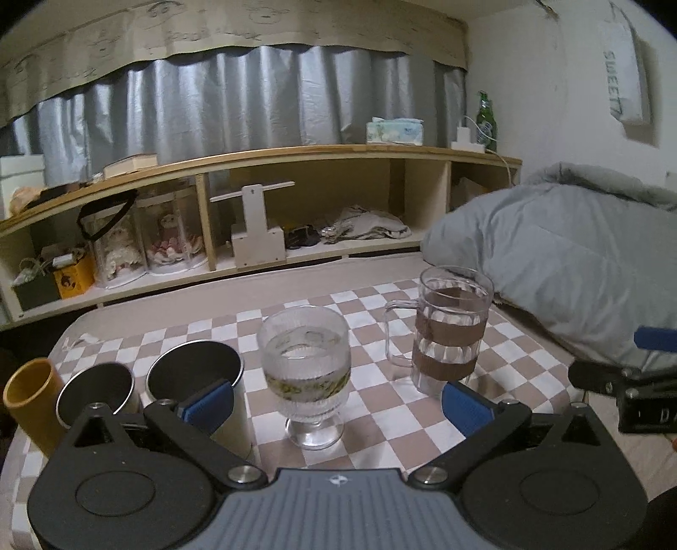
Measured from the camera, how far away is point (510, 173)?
928mm

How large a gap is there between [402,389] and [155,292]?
0.67m

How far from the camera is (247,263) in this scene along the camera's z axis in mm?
750

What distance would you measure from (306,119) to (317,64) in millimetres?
214

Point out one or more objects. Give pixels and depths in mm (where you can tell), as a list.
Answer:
- checkered cloth (372, 401): 325 mm
- ribbed stemmed glass (306, 368)
- yellow cup (30, 393)

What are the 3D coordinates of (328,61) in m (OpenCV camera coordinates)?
(-0.031, -0.842, 0.837)

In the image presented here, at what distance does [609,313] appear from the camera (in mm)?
391

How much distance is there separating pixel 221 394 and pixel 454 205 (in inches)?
45.33

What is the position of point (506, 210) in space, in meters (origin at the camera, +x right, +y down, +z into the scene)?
(0.395, -0.227, 0.641)

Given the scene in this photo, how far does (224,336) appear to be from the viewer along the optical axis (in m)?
0.43

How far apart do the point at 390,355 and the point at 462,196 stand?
2.885 ft

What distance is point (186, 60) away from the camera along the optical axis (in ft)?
2.25

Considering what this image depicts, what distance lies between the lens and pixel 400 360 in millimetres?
379

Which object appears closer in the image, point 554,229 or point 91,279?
point 554,229

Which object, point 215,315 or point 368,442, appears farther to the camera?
point 215,315

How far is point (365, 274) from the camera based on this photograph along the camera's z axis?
734 millimetres

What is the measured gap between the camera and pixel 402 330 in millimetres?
438

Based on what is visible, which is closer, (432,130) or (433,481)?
(433,481)
